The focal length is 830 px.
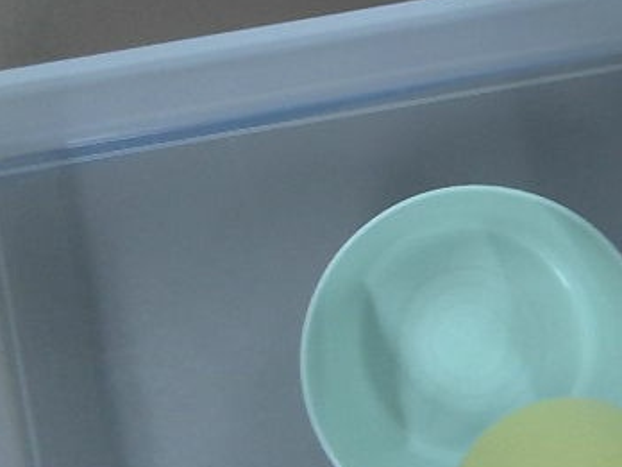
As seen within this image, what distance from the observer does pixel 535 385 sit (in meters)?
0.316

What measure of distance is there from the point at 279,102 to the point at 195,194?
5.0cm

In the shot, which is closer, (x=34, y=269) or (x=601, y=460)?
(x=601, y=460)

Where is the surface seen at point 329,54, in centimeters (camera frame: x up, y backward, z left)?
(5.4, -25.0, -0.6)

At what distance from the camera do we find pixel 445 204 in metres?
0.292

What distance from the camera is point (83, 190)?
335 mm

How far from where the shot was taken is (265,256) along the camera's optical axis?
0.328 m

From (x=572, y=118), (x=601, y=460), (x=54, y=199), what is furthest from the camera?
(x=54, y=199)

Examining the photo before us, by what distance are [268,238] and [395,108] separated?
0.071 m

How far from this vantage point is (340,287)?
0.307 m

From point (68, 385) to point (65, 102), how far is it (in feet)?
0.412

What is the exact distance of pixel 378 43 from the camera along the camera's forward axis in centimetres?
24.6

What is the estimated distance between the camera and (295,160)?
325 millimetres

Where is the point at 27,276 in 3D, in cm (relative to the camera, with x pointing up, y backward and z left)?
(-1.6, -33.9, 11.0)

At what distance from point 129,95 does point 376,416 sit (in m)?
0.147

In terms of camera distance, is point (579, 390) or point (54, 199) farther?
point (54, 199)

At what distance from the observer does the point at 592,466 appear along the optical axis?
6.46 inches

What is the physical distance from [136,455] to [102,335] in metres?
0.048

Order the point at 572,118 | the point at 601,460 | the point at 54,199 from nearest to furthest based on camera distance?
the point at 601,460 → the point at 572,118 → the point at 54,199

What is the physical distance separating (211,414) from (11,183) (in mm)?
119

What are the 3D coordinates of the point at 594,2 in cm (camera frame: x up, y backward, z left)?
(6.7, -23.3, -8.2)

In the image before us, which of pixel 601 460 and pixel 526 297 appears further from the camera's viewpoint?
pixel 526 297

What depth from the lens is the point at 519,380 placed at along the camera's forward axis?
0.316m
